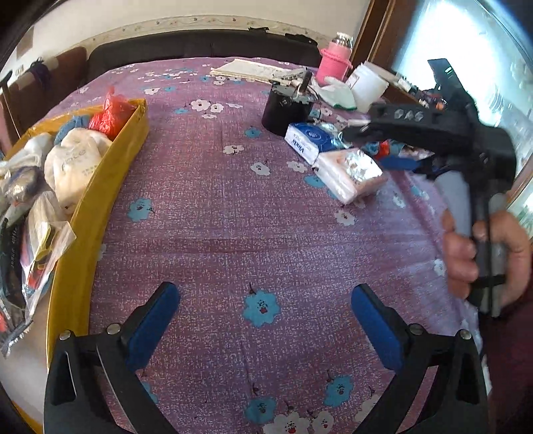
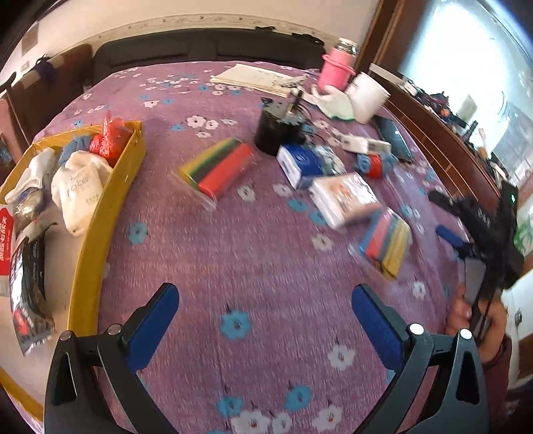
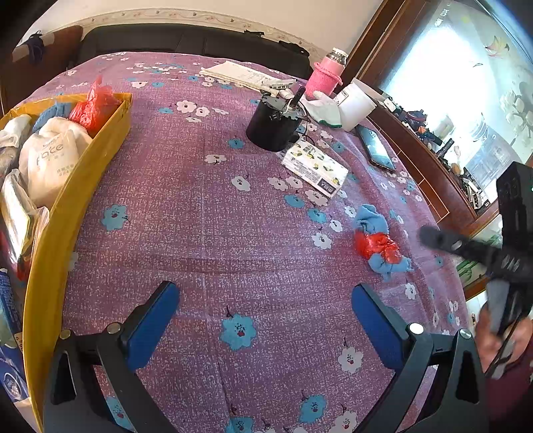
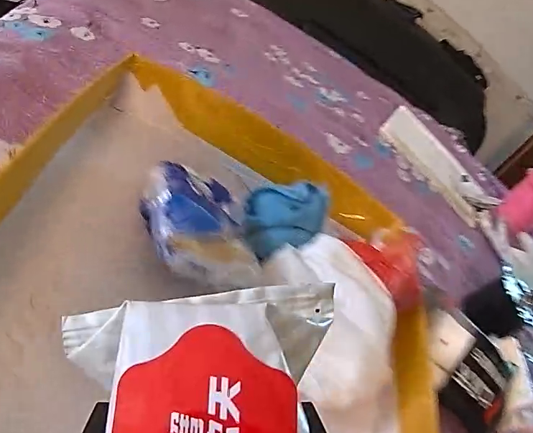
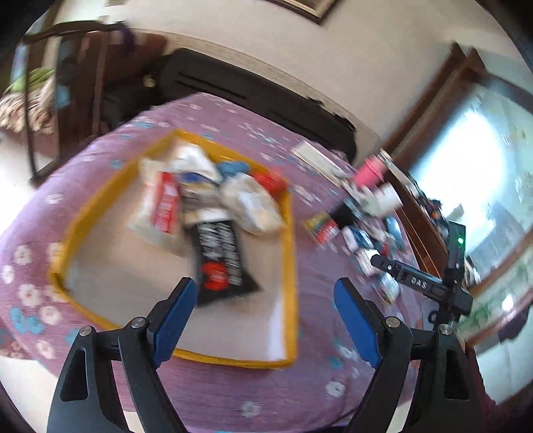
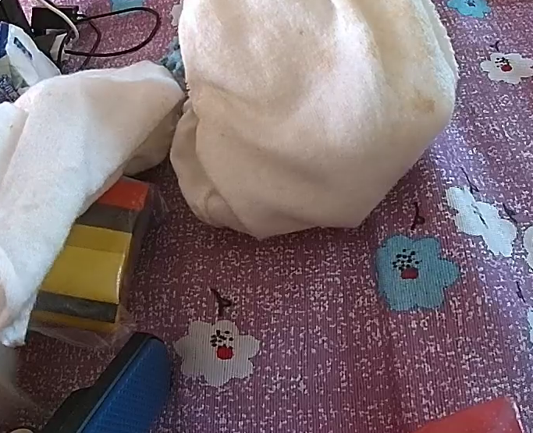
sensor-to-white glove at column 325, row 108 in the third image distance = 37.0 centimetres
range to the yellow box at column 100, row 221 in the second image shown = 12.2 centimetres
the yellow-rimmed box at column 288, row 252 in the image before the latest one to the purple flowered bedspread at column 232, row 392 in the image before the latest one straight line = 17.8 centimetres
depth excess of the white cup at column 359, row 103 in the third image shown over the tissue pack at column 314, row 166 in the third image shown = 14.9 centimetres
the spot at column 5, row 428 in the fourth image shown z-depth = 12.0 centimetres
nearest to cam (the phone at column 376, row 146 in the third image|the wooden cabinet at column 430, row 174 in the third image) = The phone
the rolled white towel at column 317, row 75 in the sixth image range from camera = 11.1 centimetres
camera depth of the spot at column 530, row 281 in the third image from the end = 54.5 centimetres
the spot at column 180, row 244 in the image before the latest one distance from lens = 21.2 centimetres
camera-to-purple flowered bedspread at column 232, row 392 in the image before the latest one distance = 13.5 centimetres
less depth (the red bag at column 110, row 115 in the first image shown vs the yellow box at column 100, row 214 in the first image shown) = The yellow box
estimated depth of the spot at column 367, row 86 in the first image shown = 32.9 centimetres
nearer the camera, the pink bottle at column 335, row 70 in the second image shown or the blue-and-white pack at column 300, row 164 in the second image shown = The blue-and-white pack
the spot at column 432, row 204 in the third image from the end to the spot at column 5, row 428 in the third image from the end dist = 51.5 centimetres
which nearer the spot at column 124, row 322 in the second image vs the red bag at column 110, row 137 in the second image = The spot at column 124, row 322 in the second image
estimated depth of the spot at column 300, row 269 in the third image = 15.5 centimetres
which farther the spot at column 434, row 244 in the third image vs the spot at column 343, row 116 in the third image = The spot at column 343, row 116 in the third image
